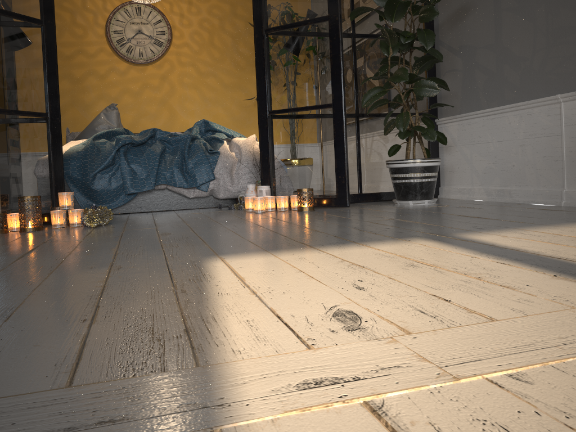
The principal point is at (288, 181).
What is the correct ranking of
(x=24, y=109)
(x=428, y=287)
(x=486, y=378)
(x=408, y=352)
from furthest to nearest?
(x=24, y=109)
(x=428, y=287)
(x=408, y=352)
(x=486, y=378)

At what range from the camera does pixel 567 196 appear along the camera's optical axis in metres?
2.66

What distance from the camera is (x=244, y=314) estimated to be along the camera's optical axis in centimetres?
89

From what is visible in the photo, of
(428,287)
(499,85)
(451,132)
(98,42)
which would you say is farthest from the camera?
(98,42)

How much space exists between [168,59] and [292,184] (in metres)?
3.22

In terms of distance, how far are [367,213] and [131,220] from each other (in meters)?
1.44

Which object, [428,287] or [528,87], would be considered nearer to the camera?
[428,287]

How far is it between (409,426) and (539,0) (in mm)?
2934

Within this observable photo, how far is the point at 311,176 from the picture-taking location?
326 cm

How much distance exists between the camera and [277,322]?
0.84m

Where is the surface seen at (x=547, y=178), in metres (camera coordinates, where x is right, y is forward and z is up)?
(1.46, 2.81, 0.02)

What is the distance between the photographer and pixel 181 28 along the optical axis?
19.3 feet

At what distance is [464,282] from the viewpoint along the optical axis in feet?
3.47

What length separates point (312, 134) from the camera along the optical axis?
3244 millimetres

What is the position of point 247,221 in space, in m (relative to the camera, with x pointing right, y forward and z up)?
(-0.21, 2.60, -0.21)

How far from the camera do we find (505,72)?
10.1ft

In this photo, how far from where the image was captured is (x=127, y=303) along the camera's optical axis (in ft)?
3.32

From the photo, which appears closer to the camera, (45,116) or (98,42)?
(45,116)

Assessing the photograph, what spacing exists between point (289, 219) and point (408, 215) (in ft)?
2.03

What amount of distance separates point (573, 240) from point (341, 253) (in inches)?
28.2

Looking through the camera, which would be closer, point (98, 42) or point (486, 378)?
point (486, 378)

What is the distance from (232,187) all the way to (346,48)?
131 centimetres

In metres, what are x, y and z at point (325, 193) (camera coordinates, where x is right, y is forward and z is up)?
(0.24, 3.22, -0.08)
